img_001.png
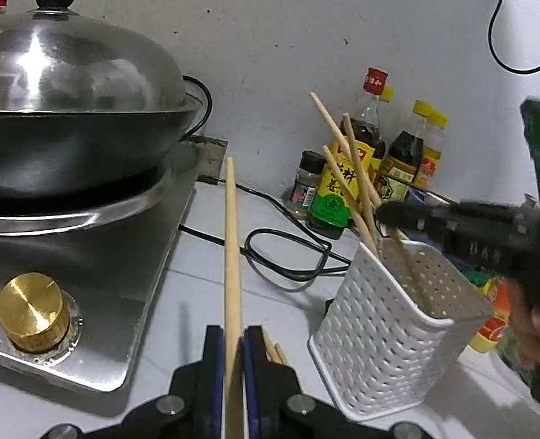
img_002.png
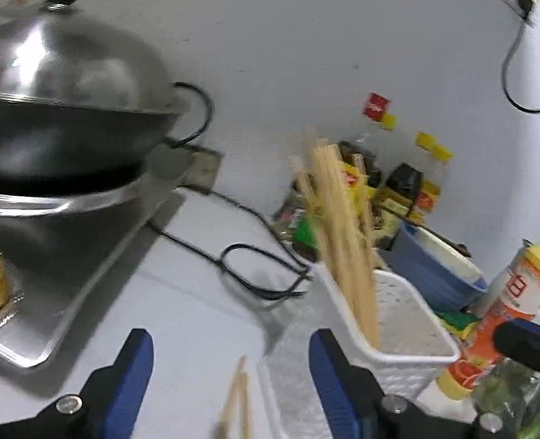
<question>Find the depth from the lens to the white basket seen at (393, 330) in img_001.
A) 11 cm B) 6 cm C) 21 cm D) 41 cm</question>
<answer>C</answer>
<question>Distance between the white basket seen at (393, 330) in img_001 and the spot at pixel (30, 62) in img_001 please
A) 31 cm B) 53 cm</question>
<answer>A</answer>
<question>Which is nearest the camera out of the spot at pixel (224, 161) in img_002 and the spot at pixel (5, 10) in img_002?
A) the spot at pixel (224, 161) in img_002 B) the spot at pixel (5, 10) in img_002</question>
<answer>B</answer>
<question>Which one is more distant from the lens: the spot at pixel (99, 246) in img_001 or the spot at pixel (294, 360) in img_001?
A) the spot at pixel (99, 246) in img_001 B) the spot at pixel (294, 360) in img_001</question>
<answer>B</answer>
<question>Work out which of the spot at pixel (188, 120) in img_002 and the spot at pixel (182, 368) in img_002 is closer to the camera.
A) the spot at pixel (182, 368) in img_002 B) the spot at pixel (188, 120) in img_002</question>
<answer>A</answer>
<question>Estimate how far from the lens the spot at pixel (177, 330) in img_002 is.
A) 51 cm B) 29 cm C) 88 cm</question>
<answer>B</answer>
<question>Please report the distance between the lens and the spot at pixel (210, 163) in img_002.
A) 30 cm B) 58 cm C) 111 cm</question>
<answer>B</answer>
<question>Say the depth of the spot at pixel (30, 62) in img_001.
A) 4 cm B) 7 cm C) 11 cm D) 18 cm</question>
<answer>D</answer>
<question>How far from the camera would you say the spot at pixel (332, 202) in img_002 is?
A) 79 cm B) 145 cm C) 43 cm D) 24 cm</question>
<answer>D</answer>
